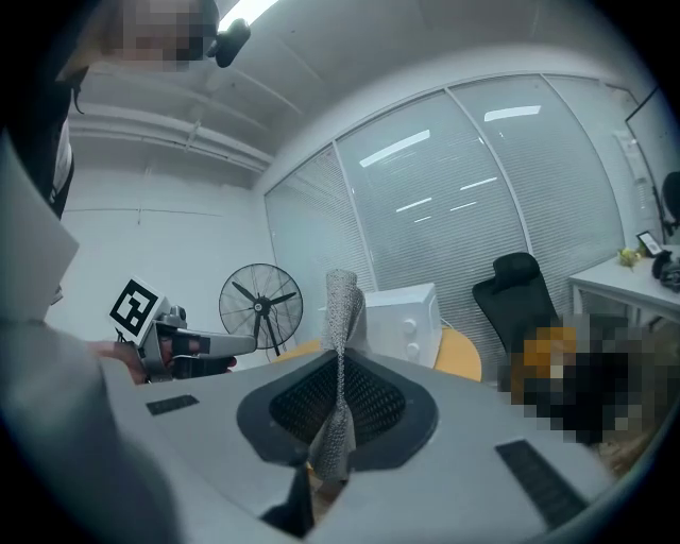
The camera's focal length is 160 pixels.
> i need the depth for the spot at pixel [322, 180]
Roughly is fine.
140 cm
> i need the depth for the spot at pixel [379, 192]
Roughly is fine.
114 cm
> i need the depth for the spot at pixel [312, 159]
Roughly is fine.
144 cm
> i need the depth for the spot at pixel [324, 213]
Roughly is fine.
141 cm
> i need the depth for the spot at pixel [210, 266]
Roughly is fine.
136 cm
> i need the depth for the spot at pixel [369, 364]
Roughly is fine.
8 cm
